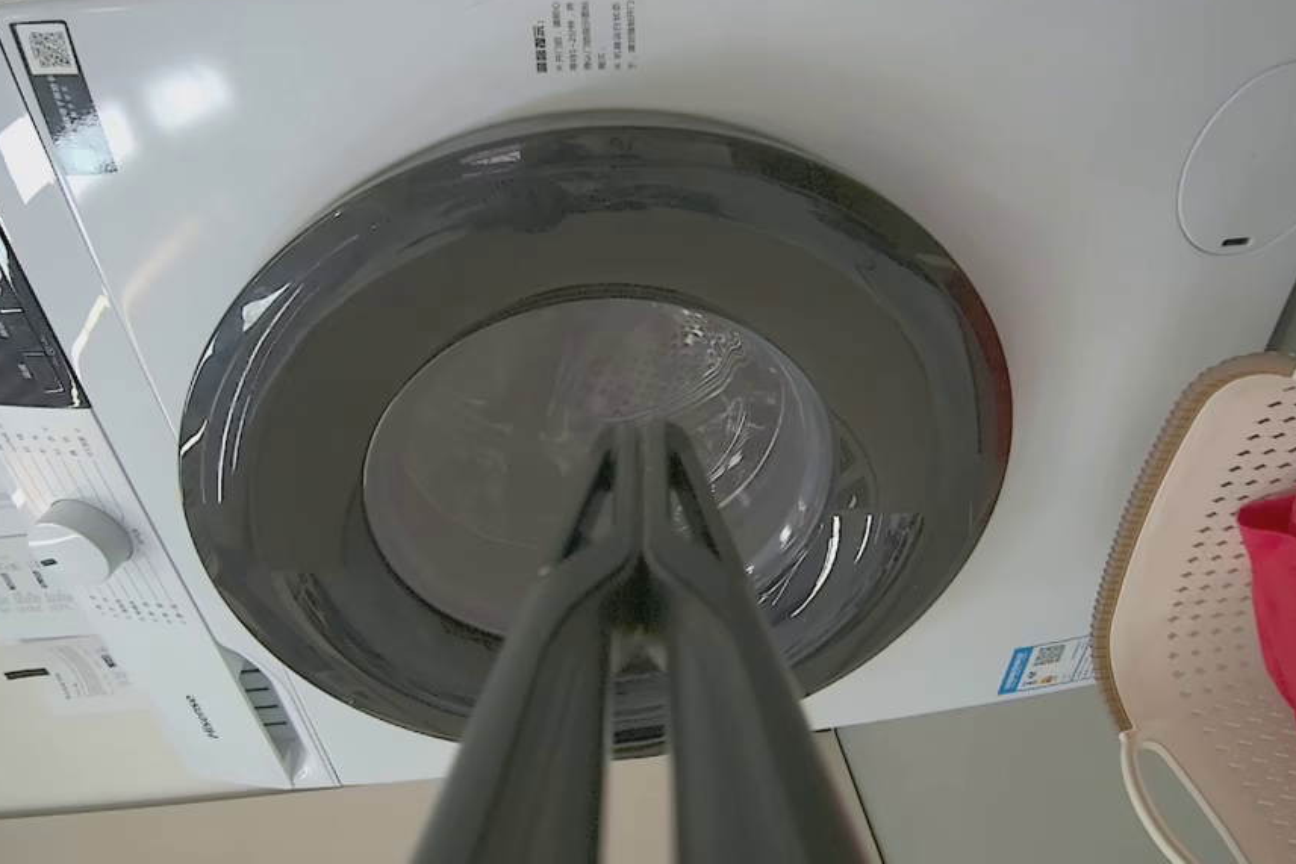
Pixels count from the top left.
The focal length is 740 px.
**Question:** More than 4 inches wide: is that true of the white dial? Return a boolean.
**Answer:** False

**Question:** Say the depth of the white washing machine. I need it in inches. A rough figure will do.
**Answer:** 14 inches.

